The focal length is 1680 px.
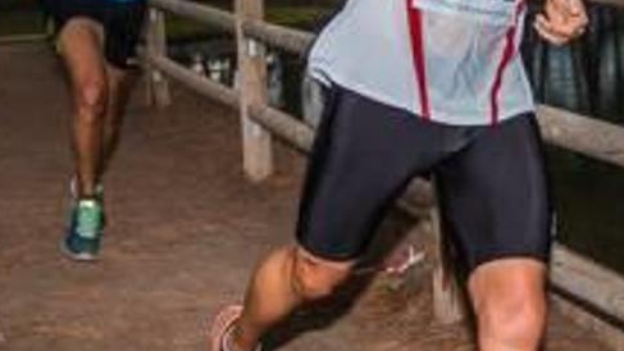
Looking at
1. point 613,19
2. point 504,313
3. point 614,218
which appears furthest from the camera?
point 613,19

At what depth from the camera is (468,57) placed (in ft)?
11.7

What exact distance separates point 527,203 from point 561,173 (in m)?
13.0

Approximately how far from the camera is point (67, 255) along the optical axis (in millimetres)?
6878

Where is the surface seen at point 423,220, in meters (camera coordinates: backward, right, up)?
(-6.58, 0.43, -0.18)

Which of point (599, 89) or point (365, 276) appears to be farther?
point (599, 89)

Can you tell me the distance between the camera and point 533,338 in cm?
354

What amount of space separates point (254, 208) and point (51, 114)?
129 inches

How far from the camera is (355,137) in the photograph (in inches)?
145

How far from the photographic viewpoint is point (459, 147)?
363cm

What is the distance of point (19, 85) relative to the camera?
1254 centimetres

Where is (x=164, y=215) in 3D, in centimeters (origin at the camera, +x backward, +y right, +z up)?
(-789, -69, -19)

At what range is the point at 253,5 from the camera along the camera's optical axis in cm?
831

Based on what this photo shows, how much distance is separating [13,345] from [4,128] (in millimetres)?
4987

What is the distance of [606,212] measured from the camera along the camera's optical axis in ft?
49.4

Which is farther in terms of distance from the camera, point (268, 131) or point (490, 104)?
point (268, 131)

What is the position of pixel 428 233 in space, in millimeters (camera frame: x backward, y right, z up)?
(-6528, 450, -225)

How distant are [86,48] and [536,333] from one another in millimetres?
3307

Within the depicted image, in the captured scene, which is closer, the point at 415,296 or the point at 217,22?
the point at 415,296

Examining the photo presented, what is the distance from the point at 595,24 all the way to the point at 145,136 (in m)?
20.1

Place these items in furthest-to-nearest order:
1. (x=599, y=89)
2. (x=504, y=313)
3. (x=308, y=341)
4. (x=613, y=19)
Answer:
(x=613, y=19) → (x=599, y=89) → (x=308, y=341) → (x=504, y=313)

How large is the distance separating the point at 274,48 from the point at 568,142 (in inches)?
112

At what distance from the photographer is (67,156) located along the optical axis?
947 cm
